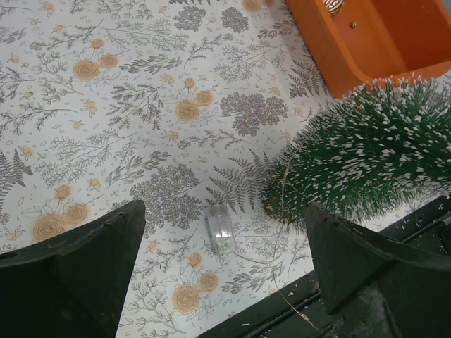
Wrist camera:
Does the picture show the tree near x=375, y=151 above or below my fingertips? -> The tree near x=375, y=151 appears above the fingertips in the picture.
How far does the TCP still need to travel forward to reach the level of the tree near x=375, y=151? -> Looks like 30 millimeters.
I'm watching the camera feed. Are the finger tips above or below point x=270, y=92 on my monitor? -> The finger tips appear below point x=270, y=92 in the image.
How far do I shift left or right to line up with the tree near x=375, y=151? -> My estimate is 88 millimeters to the right.
